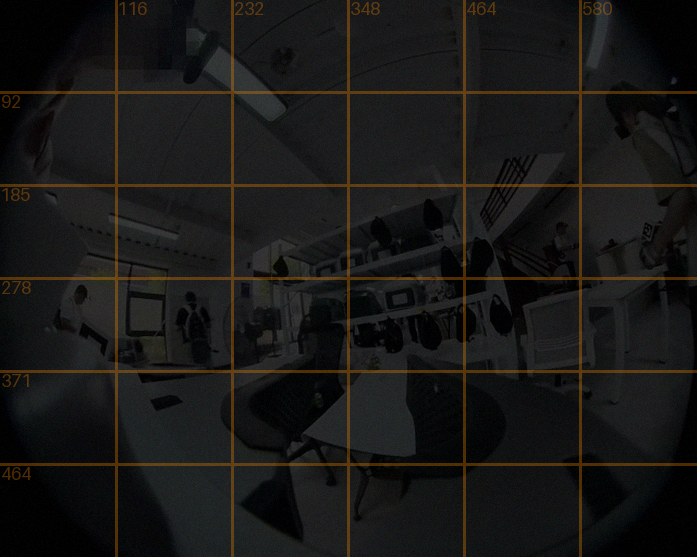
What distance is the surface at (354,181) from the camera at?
I'd estimate 2.16 meters.
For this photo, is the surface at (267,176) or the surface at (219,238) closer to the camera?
I'd say the surface at (267,176).
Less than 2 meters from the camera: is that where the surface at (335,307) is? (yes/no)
yes
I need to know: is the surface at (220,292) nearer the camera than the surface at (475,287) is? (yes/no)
no
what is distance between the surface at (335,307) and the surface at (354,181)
Approximately 1.78 meters.
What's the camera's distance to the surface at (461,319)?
Around 0.93 meters.
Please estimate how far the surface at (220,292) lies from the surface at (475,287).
I get 5.18 meters.
